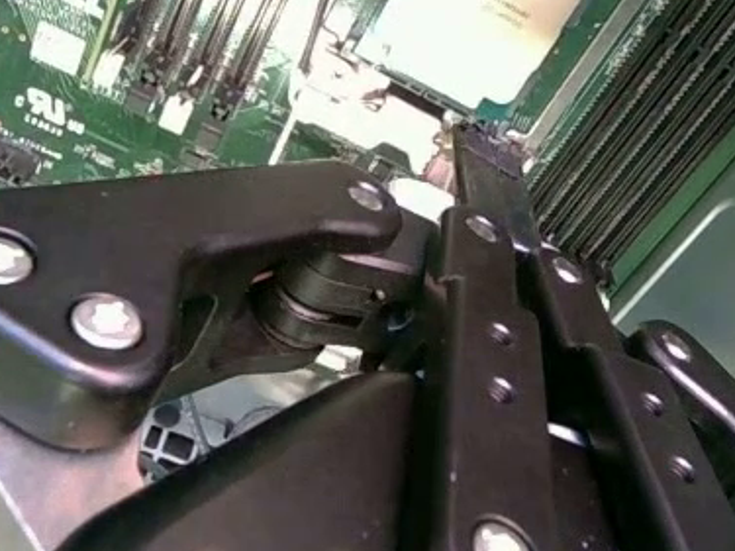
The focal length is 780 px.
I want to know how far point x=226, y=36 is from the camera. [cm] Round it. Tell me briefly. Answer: Seen from the camera, point x=226, y=36 lies at a depth of 21 cm.
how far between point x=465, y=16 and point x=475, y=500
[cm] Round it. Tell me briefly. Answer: Straight-line distance, point x=465, y=16 to point x=475, y=500: 15 cm.
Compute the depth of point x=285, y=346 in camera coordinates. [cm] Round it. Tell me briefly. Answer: Measured from the camera, point x=285, y=346 is 11 cm away.
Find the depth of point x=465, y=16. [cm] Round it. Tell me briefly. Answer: Measured from the camera, point x=465, y=16 is 19 cm away.
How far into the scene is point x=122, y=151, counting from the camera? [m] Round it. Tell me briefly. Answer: Seen from the camera, point x=122, y=151 lies at a depth of 0.23 m.
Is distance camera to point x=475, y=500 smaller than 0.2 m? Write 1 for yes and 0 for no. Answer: 1
